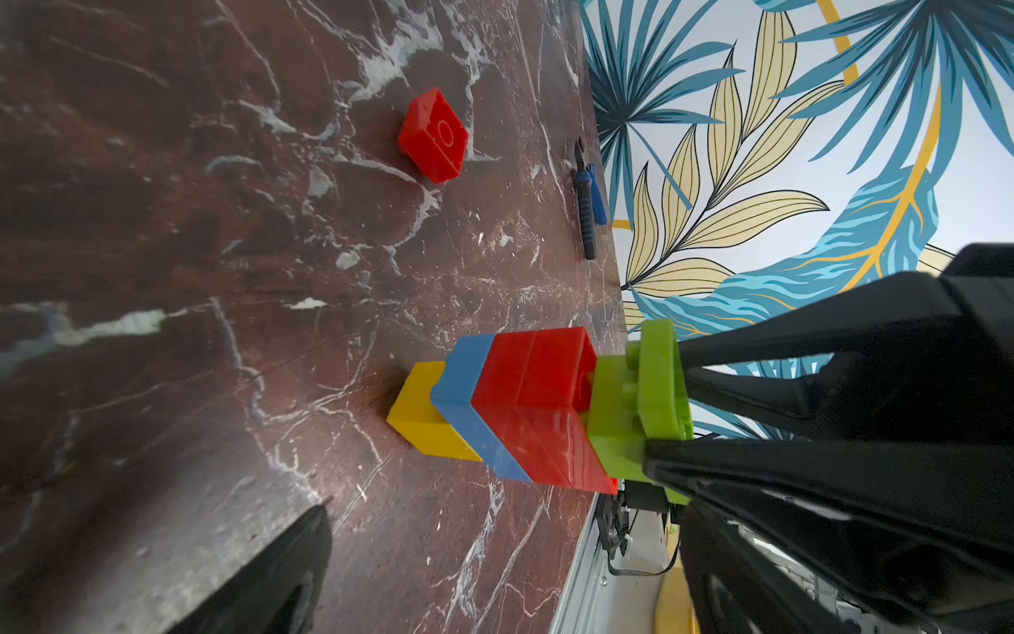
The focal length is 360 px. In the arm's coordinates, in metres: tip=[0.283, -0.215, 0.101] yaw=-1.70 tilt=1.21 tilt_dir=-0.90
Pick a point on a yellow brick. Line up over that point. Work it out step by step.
Yellow brick: at (413, 417)
Going straight down, the gripper lands at: (307, 488)
Gap right in the picture ~ 0.033 m
Gap up in the picture ~ 0.024 m
Picture right, in the arm's axes = (cos(yaw), sin(yaw)) = (cos(-1.70), sin(-1.70)) = (-0.129, -0.992)
Picture up, in the arm's axes = (-sin(yaw), cos(yaw)) = (0.992, -0.129)
Move = gap right * picture right + gap up * picture up = 0.033 * (-0.129, -0.992) + 0.024 * (0.992, -0.129) = (0.020, -0.036) m
Target = tip + move = (0.283, -0.215) + (0.020, -0.036) = (0.303, -0.251) m
Length of the move = sqrt(0.020**2 + (-0.036)**2) = 0.041 m
Lined up to begin with (within 0.02 m)? 0.041 >= 0.02, so no
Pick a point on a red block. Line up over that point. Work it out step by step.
Red block: at (434, 135)
Going straight down, the gripper lands at: (307, 488)
Gap right in the picture ~ 0.032 m
Gap up in the picture ~ 0.164 m
Picture right, in the arm's axes = (cos(yaw), sin(yaw)) = (cos(-1.70), sin(-1.70)) = (-0.129, -0.992)
Picture up, in the arm's axes = (-sin(yaw), cos(yaw)) = (0.992, -0.129)
Move = gap right * picture right + gap up * picture up = 0.032 * (-0.129, -0.992) + 0.164 * (0.992, -0.129) = (0.159, -0.053) m
Target = tip + move = (0.283, -0.215) + (0.159, -0.053) = (0.442, -0.268) m
Length of the move = sqrt(0.159**2 + (-0.053)**2) = 0.168 m
Lined up to begin with (within 0.02 m)? 0.168 >= 0.02, so no
